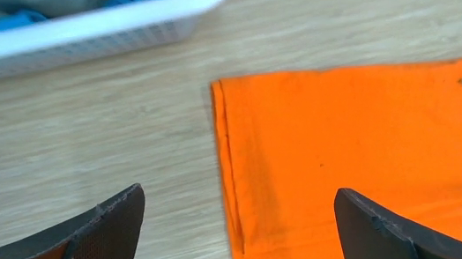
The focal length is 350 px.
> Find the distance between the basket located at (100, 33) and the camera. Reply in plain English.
Close to 18.1cm.
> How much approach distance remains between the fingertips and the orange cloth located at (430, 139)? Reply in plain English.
Roughly 10.7cm.
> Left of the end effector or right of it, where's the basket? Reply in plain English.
Hmm, left.
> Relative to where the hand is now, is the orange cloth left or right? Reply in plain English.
Right, as far as I can tell.
